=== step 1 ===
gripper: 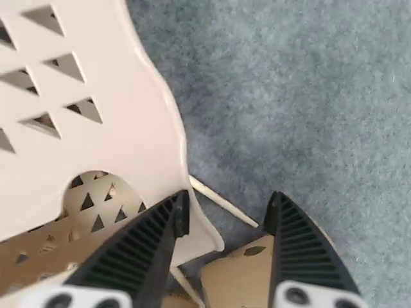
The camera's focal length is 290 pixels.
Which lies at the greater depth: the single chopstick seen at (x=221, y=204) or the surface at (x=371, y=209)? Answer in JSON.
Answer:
{"result": "surface at (x=371, y=209)"}
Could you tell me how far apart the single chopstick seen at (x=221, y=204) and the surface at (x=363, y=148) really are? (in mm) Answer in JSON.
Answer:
{"result_mm": 146}
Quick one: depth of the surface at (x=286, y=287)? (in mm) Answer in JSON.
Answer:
{"result_mm": 74}
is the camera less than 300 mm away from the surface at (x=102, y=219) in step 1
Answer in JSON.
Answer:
{"result": true}
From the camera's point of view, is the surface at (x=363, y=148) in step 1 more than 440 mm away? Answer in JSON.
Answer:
{"result": false}
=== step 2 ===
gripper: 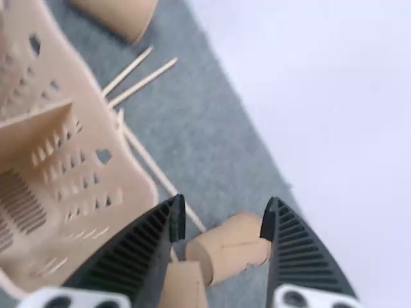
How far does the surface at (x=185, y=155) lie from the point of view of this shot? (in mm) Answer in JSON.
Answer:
{"result_mm": 417}
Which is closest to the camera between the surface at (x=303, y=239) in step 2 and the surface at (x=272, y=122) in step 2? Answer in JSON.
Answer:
{"result": "surface at (x=303, y=239) in step 2"}
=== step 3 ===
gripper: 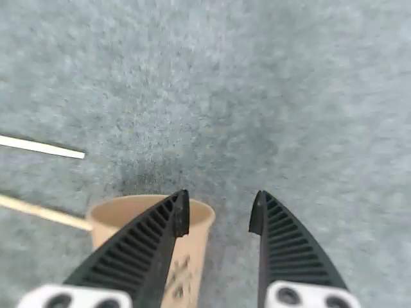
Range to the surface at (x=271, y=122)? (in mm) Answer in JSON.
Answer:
{"result_mm": 241}
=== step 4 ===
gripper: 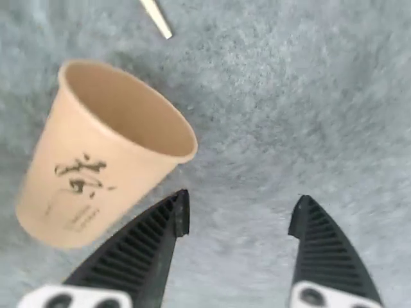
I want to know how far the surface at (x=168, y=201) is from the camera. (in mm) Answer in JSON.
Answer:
{"result_mm": 125}
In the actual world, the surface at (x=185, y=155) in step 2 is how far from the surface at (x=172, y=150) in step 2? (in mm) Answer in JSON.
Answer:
{"result_mm": 24}
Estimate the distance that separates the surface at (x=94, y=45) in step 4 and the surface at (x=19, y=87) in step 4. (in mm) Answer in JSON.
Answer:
{"result_mm": 51}
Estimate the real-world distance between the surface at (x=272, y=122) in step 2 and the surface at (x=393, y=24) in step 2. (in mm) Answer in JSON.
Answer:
{"result_mm": 219}
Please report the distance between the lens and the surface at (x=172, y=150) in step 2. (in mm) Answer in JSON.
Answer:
{"result_mm": 402}
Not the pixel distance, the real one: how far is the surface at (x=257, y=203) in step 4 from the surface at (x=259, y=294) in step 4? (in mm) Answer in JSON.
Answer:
{"result_mm": 110}
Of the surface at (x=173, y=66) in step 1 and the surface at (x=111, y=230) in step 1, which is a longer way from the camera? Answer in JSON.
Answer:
{"result": "surface at (x=173, y=66) in step 1"}
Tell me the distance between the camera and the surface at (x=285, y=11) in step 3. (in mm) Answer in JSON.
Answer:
{"result_mm": 247}
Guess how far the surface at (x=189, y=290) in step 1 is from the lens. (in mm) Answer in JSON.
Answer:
{"result_mm": 231}
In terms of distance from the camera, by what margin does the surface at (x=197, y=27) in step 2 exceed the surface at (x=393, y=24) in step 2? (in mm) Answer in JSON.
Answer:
{"result_mm": 180}
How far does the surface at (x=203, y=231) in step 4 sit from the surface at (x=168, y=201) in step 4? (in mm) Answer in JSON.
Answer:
{"result_mm": 119}
